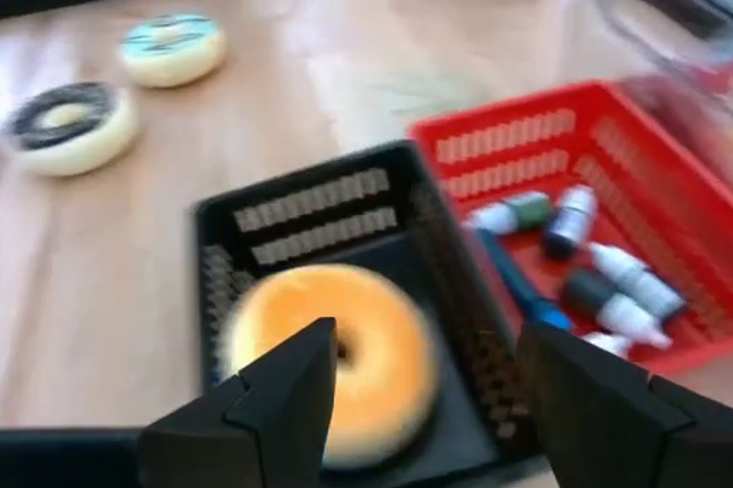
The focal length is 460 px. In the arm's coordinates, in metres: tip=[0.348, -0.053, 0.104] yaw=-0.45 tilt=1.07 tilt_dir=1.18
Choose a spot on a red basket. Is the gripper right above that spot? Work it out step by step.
Red basket: at (544, 142)
Going straight down, the gripper lands at: (430, 463)
Error right in the picture ≈ 0.074 m
Error up in the picture ≈ 0.161 m
Picture right, in the arm's axes = (cos(yaw), sin(yaw)) = (cos(-0.45), sin(-0.45)) = (0.900, -0.435)
Picture up, in the arm's axes = (-sin(yaw), cos(yaw)) = (0.435, 0.900)
Move = error right · picture right + error up · picture up = 0.074 · (0.900, -0.435) + 0.161 · (0.435, 0.900) = (0.137, 0.113) m
New position = tip + move = (0.348, -0.053) + (0.137, 0.113) = (0.485, 0.060) m
Distance to move = √(0.137² + 0.113²) = 0.178 m
Lined up (within 0.02 m)? 0.178 ≥ 0.02, so no
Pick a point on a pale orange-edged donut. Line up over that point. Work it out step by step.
Pale orange-edged donut: at (387, 381)
Going straight down, the gripper lands at: (430, 463)
Error right in the picture ≈ -0.015 m
Error up in the picture ≈ 0.023 m
Picture right, in the arm's axes = (cos(yaw), sin(yaw)) = (cos(-0.45), sin(-0.45)) = (0.900, -0.435)
Picture up, in the arm's axes = (-sin(yaw), cos(yaw)) = (0.435, 0.900)
Move = error right · picture right + error up · picture up = -0.015 · (0.900, -0.435) + 0.023 · (0.435, 0.900) = (-0.003, 0.027) m
New position = tip + move = (0.348, -0.053) + (-0.003, 0.027) = (0.345, -0.026) m
Distance to move = √((-0.003)² + 0.027²) = 0.027 m
Lined up to begin with (within 0.02 m)? 0.027 ≥ 0.02, so no
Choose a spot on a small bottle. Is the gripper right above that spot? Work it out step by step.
Small bottle: at (566, 232)
Going straight down, the gripper lands at: (430, 463)
Error right in the picture ≈ 0.076 m
Error up in the picture ≈ 0.105 m
Picture right, in the arm's axes = (cos(yaw), sin(yaw)) = (cos(-0.45), sin(-0.45)) = (0.900, -0.435)
Picture up, in the arm's axes = (-sin(yaw), cos(yaw)) = (0.435, 0.900)
Move = error right · picture right + error up · picture up = 0.076 · (0.900, -0.435) + 0.105 · (0.435, 0.900) = (0.114, 0.061) m
New position = tip + move = (0.348, -0.053) + (0.114, 0.061) = (0.462, 0.008) m
Distance to move = √(0.114² + 0.061²) = 0.129 m
Lined up (within 0.02 m)? 0.129 ≥ 0.02, so no
